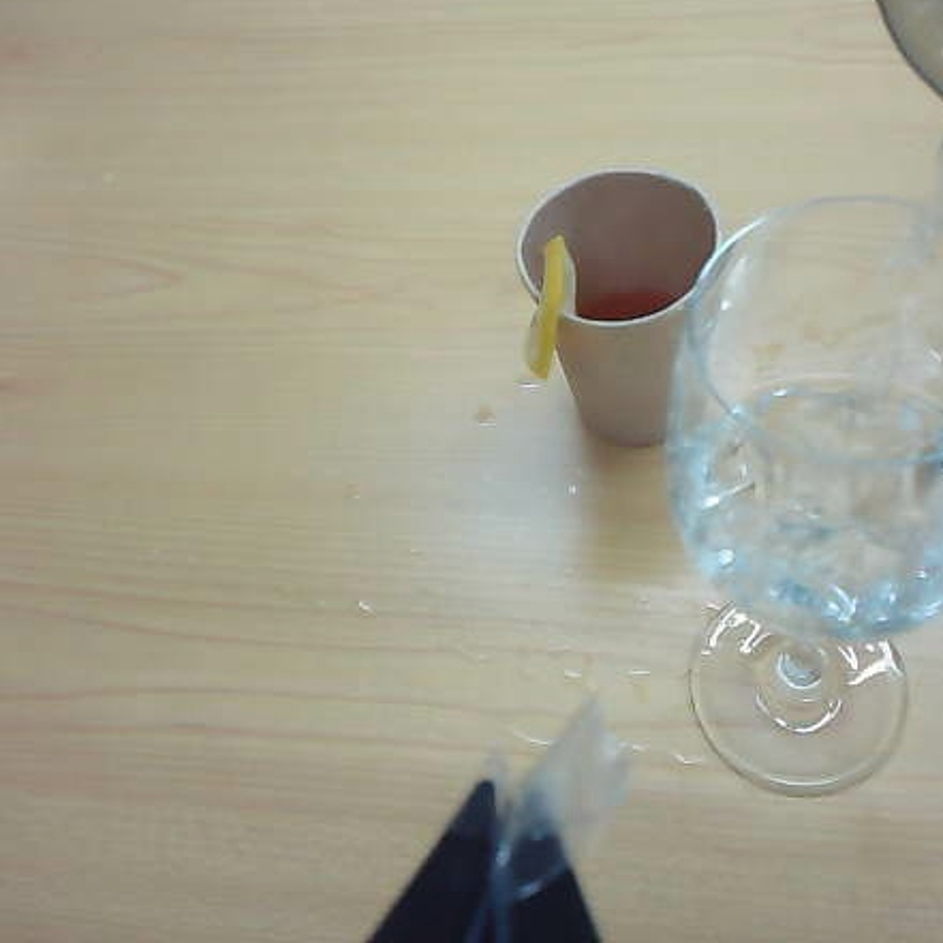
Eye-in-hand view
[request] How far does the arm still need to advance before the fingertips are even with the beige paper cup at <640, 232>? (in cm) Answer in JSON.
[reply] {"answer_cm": 31}
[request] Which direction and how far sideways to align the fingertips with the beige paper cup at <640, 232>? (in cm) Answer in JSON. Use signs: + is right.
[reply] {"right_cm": 2}
